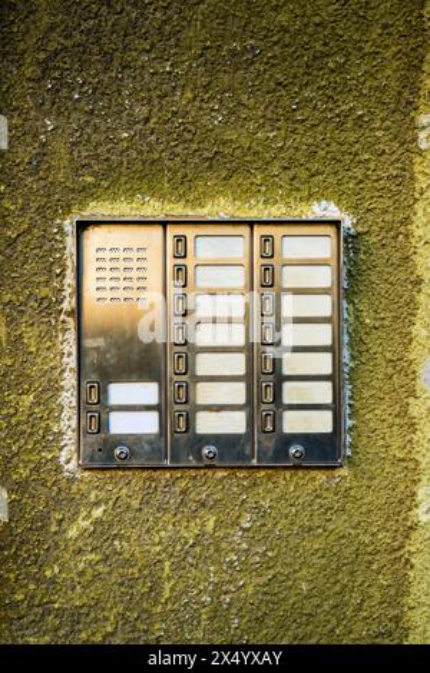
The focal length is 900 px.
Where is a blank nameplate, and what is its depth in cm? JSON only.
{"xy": [132, 393], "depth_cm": 103.8}
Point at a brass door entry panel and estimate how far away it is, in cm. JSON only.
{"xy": [211, 344], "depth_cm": 104.1}
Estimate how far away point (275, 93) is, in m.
1.045
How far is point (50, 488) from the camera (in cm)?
105.9
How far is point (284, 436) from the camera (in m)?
1.046
